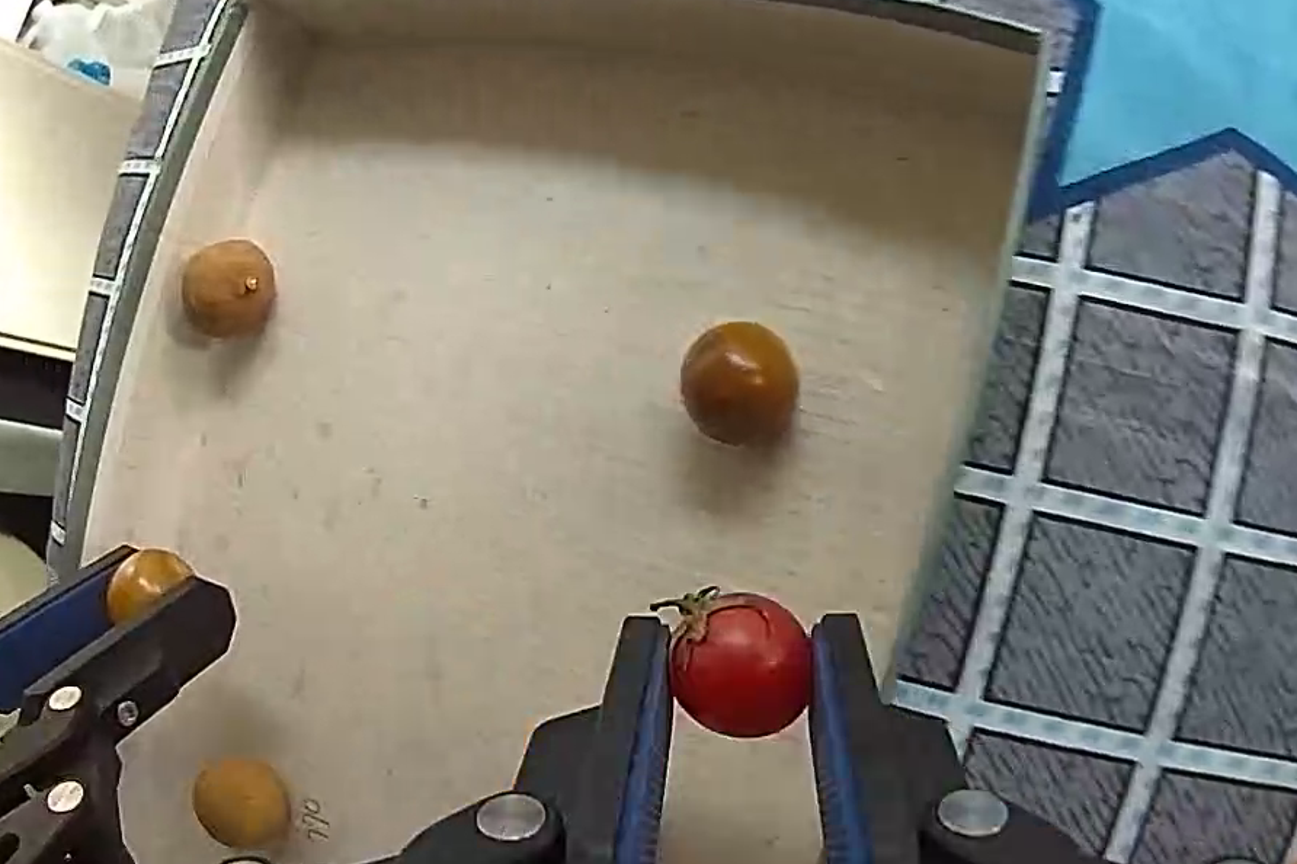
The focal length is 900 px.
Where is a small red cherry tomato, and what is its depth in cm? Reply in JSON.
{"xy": [740, 668], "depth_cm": 10.9}
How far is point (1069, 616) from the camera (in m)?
0.156
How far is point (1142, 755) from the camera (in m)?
0.149
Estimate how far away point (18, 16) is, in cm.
76.3
